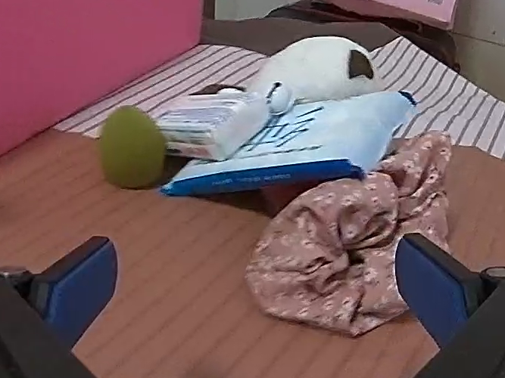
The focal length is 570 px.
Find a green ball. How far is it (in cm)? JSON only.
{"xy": [130, 148], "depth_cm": 31.1}
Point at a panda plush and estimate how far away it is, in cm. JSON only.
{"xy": [316, 60], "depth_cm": 34.3}
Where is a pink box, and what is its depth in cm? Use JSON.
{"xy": [35, 68], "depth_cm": 34.4}
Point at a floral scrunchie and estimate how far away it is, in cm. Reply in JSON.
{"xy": [353, 243], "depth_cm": 25.2}
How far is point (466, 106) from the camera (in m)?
0.46
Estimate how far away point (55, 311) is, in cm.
9.7
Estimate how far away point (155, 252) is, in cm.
28.0
